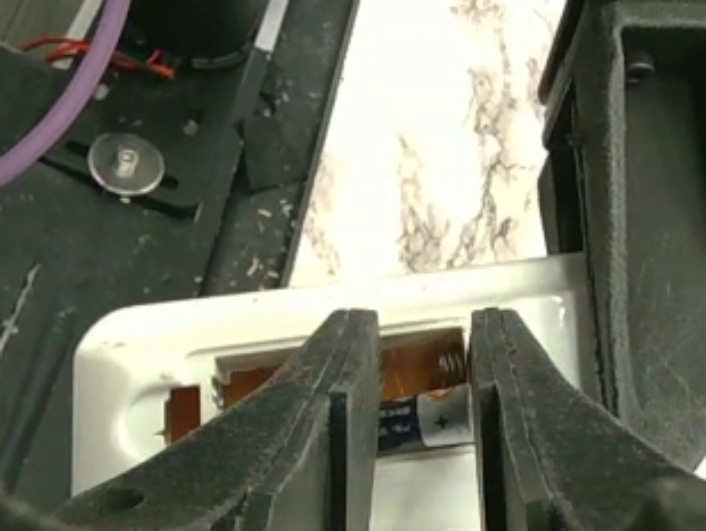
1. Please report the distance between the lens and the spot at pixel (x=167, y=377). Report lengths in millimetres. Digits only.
168
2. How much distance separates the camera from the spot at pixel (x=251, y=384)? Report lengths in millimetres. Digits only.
171
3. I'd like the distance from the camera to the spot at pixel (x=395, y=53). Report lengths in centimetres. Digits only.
48.3
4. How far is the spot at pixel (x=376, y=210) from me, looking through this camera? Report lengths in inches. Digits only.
16.8
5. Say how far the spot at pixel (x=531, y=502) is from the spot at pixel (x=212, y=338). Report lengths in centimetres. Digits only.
10.7
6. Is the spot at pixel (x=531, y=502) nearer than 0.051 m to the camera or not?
No.
